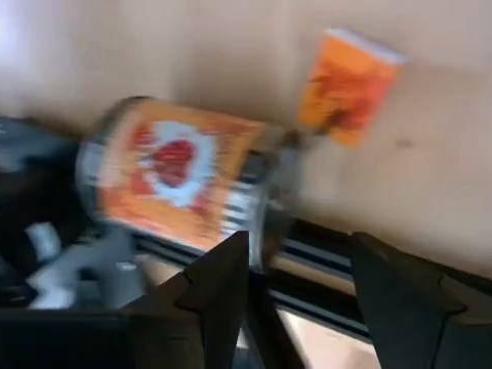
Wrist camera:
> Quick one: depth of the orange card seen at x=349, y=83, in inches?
approx. 6.4 in
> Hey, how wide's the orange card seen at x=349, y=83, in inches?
approx. 1.5 in
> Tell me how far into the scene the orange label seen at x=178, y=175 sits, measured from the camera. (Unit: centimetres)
approx. 14.5 cm
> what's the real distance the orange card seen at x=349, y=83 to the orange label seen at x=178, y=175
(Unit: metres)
approx. 0.092 m
